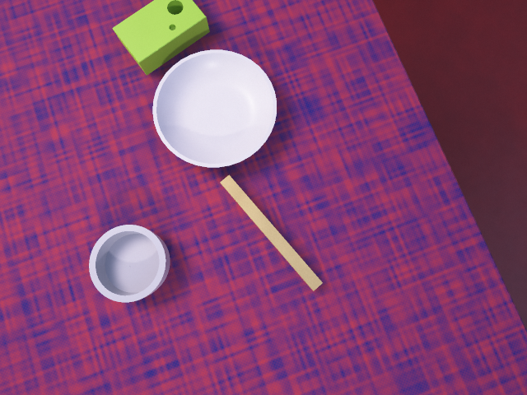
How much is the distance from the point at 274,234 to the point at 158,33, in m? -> 0.19
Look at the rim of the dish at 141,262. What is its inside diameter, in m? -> 0.05
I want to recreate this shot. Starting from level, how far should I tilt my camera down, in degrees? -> 81
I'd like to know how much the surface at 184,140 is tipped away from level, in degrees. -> 35
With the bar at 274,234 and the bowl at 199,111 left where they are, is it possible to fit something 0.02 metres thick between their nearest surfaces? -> no
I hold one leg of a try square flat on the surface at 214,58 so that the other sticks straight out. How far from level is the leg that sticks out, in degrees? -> 36
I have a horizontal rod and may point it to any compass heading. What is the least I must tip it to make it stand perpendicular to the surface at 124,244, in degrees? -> 90
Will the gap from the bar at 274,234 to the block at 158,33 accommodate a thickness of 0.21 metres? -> no
